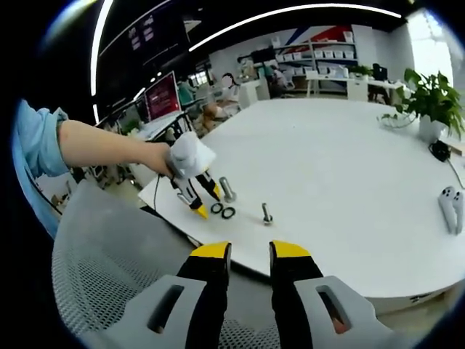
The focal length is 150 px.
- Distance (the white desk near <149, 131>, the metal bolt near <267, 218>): 31in
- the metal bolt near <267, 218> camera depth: 12in
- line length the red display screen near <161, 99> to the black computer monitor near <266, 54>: 149in
